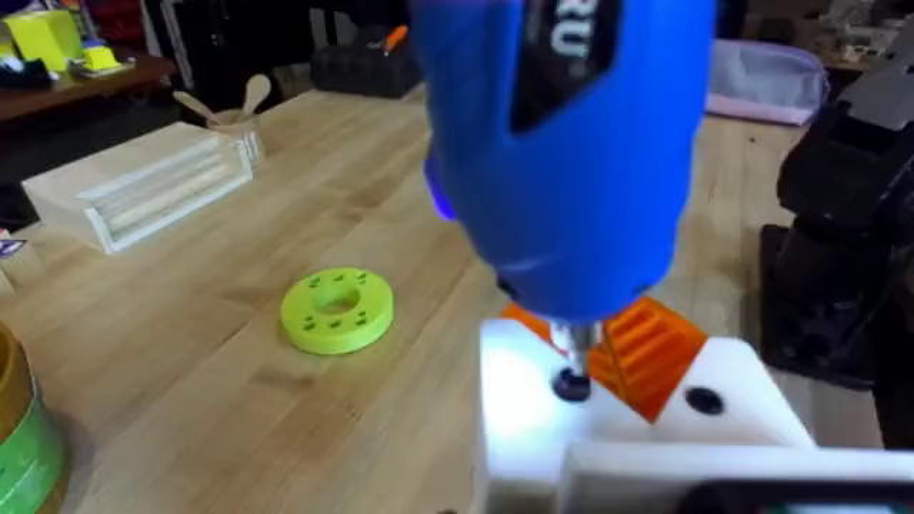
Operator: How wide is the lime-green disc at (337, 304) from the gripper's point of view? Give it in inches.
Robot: approx. 3.5 inches
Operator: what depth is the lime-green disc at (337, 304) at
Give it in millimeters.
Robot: approx. 432 millimeters
